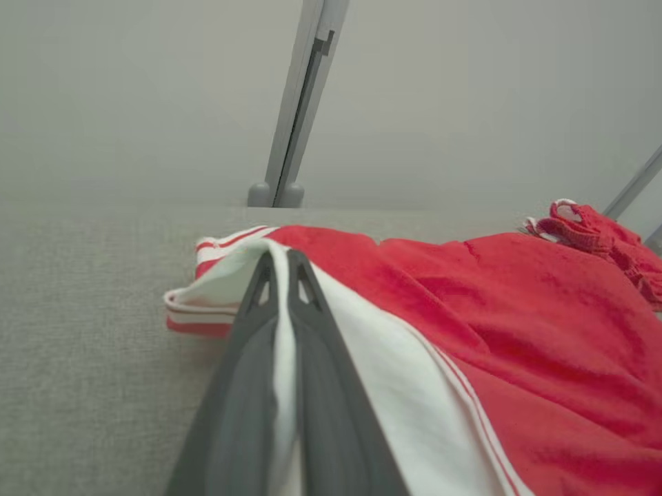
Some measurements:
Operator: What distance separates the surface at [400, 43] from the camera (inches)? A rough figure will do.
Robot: About 22 inches
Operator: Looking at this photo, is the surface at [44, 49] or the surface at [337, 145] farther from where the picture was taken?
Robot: The surface at [337, 145]
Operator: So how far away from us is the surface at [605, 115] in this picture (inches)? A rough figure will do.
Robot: About 33 inches
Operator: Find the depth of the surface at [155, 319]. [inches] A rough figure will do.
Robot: About 8 inches
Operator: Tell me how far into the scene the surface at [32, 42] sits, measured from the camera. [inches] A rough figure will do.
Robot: About 14 inches
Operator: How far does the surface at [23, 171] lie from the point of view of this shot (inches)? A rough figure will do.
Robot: About 18 inches
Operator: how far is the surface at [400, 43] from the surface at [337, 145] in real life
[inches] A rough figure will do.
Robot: About 8 inches
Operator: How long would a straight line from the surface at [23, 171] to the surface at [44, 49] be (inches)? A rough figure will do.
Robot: About 7 inches
